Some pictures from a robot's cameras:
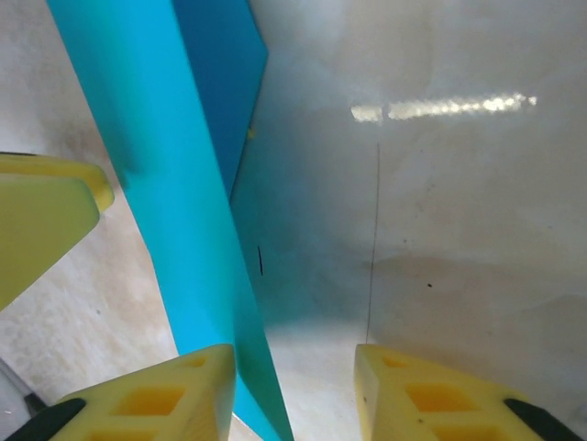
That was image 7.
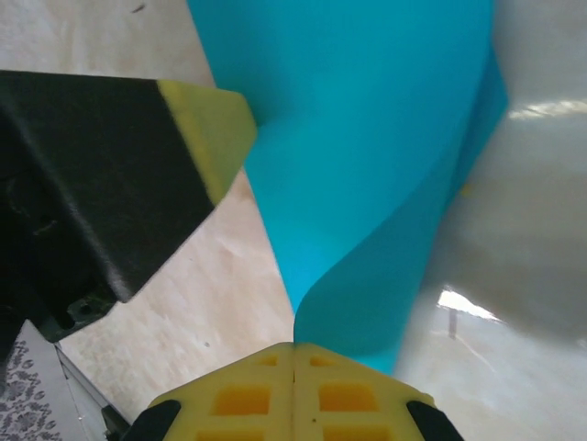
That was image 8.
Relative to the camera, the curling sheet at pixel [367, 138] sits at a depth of 4.2 in.
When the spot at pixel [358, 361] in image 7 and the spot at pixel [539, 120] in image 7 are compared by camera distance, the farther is the spot at pixel [358, 361] in image 7.
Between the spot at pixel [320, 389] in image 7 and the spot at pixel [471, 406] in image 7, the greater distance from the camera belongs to the spot at pixel [320, 389] in image 7.
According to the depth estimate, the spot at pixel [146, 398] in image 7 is 2.8 in from the camera.
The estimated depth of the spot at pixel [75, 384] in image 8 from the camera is 21.2 in.
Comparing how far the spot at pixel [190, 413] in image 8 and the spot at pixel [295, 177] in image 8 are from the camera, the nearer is the spot at pixel [190, 413] in image 8.
